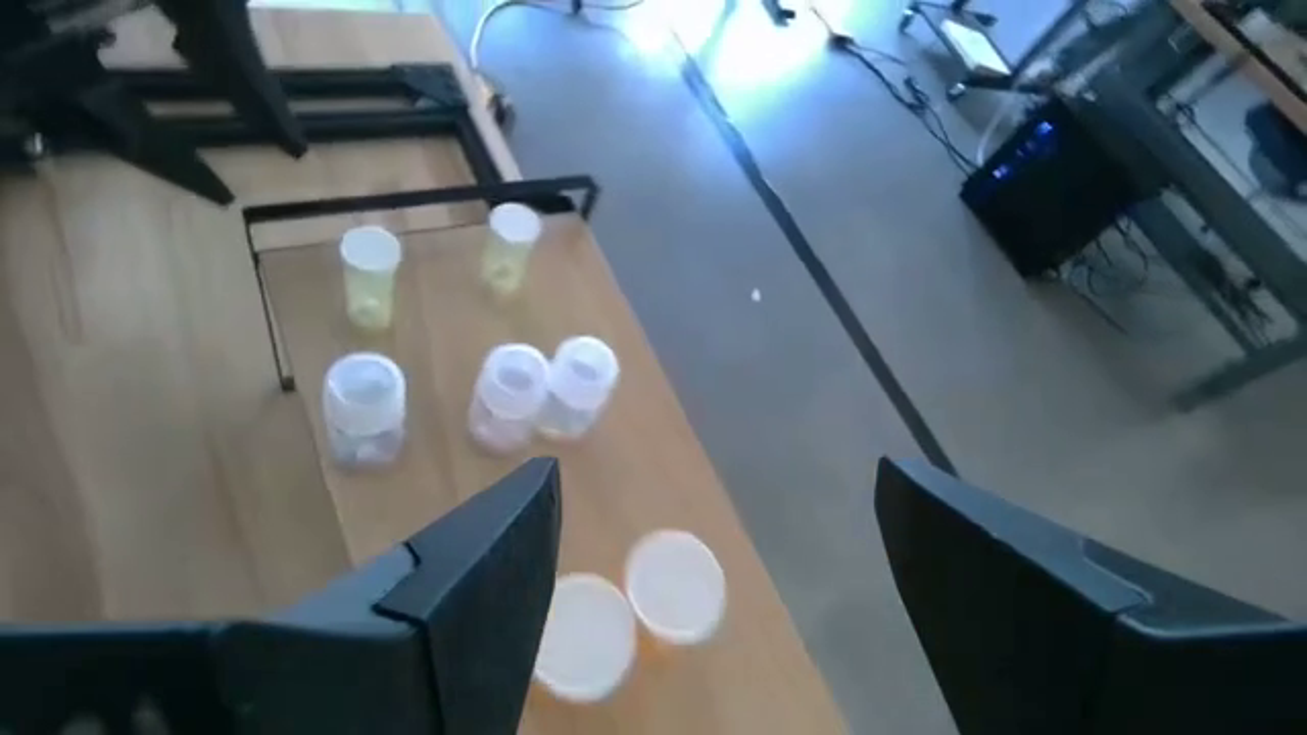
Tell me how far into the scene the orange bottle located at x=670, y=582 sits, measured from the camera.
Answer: around 11.0 in
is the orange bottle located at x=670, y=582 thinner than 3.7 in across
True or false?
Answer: true
